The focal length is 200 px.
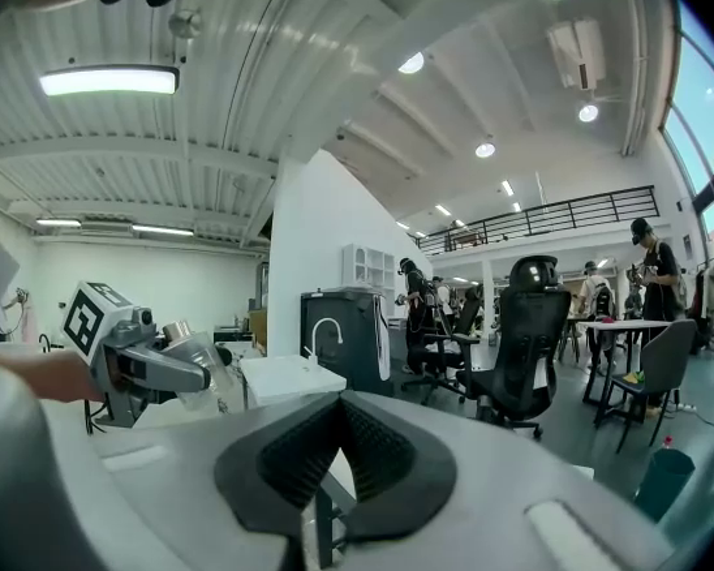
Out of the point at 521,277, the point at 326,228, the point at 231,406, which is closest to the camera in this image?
the point at 521,277

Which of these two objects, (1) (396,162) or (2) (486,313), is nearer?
(2) (486,313)

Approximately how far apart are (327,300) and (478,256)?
5285 millimetres

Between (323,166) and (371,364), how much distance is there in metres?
3.03

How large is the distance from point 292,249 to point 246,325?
140.8 centimetres

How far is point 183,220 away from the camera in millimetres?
2619

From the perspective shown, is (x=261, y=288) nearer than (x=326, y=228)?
No

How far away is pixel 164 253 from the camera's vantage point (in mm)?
3070

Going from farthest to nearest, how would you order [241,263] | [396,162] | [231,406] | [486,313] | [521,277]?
[396,162], [486,313], [241,263], [231,406], [521,277]

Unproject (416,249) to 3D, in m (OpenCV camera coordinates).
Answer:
(1.299, -0.787, 4.215)

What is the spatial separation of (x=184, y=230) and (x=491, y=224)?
7.37m

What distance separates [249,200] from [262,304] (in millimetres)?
1743

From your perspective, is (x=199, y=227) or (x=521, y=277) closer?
(x=521, y=277)

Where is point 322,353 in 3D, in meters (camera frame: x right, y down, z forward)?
(-0.257, 0.517, 1.410)

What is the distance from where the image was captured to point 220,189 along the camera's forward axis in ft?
7.47

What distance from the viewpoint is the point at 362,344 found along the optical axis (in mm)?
1408

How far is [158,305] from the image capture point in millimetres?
2861

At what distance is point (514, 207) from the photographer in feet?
18.12

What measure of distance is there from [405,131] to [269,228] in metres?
4.77

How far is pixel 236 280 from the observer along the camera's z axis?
4000mm

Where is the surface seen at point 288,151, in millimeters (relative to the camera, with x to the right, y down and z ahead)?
(-629, -1289, 1615)

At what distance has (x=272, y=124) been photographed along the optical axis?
1.42 meters

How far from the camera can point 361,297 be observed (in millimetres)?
1439
